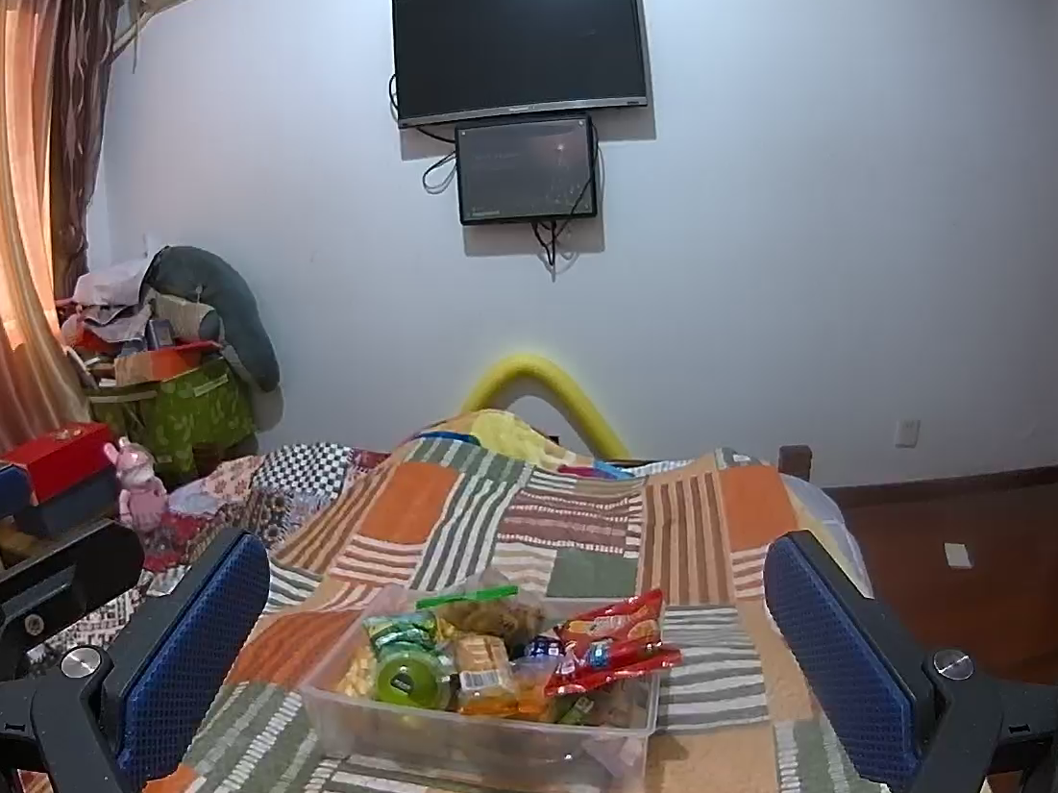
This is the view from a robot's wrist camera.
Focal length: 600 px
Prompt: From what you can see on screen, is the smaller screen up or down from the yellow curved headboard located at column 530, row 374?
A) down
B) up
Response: B)

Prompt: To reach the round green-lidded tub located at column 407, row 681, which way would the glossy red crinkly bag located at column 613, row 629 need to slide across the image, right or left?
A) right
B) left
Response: B)

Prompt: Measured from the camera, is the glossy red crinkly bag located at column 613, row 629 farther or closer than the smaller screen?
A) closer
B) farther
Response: A)

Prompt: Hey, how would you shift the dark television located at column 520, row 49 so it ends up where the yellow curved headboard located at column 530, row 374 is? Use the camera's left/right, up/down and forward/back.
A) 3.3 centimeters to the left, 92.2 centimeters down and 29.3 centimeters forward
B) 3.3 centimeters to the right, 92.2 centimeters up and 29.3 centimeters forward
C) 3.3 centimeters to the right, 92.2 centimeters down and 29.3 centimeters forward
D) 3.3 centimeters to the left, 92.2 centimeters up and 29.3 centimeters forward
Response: C)

